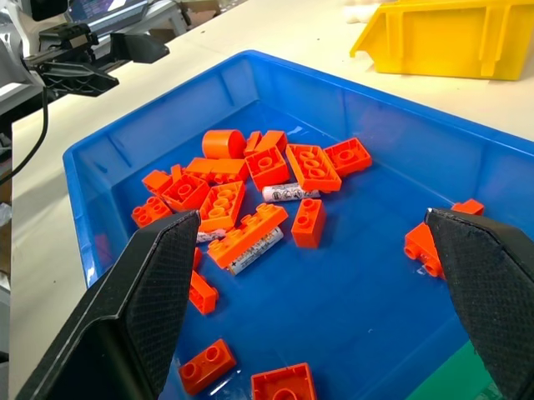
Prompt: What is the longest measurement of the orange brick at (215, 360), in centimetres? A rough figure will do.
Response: 3

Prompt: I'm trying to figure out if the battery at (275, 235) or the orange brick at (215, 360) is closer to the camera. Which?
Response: orange brick

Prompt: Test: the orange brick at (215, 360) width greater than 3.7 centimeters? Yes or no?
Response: no

